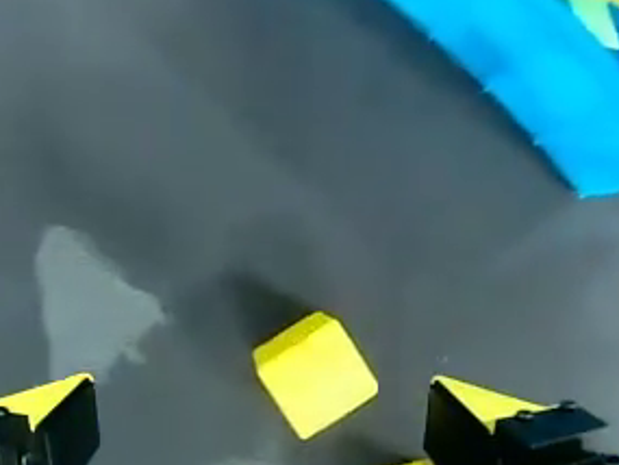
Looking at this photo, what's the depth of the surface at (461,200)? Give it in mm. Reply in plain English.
The estimated depth of the surface at (461,200) from the camera is 191 millimeters.
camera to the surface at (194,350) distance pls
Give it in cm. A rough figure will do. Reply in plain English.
The camera is separated from the surface at (194,350) by 17 centimeters.
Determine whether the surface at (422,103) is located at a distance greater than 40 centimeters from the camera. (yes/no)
no
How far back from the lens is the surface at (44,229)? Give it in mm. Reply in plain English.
The depth of the surface at (44,229) is 159 millimeters.
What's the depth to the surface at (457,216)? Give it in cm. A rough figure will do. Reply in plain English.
The distance from the camera to the surface at (457,216) is 19 centimeters.
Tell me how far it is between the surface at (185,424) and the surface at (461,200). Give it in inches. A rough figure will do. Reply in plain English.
The straight-line distance between the surface at (185,424) and the surface at (461,200) is 6 inches.
